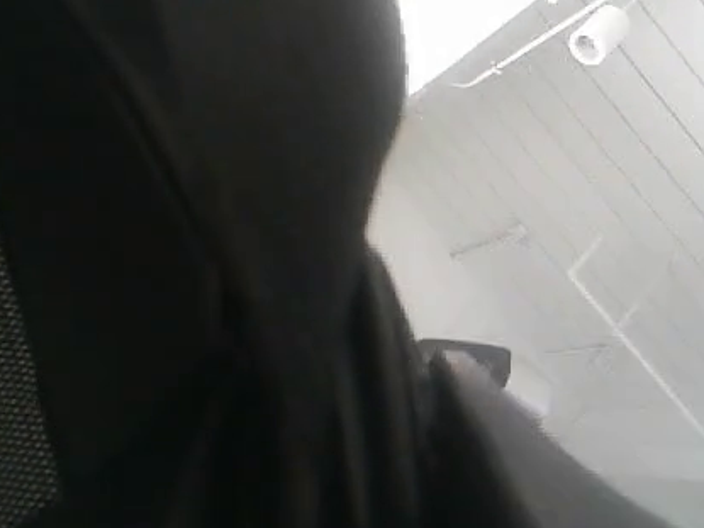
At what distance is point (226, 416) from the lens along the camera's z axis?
0.312ft

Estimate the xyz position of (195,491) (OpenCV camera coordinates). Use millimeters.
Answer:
(-15, 21, 79)

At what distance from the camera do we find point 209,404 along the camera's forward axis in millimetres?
96

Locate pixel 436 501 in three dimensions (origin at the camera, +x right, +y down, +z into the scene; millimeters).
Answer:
(10, 29, 104)

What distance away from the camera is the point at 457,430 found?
0.095 meters

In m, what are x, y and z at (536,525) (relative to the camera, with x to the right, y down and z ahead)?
(0.016, 0.022, 0.073)

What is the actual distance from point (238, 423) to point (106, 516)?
0.093ft

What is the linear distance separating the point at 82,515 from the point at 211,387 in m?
0.029

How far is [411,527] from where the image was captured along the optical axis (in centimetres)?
11.3

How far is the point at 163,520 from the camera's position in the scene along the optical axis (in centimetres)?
7.2

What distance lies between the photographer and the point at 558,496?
0.079 meters

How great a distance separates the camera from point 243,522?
0.104 meters

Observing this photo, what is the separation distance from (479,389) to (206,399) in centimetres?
3.3

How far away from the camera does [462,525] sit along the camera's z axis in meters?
0.091

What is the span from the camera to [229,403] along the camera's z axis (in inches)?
3.87
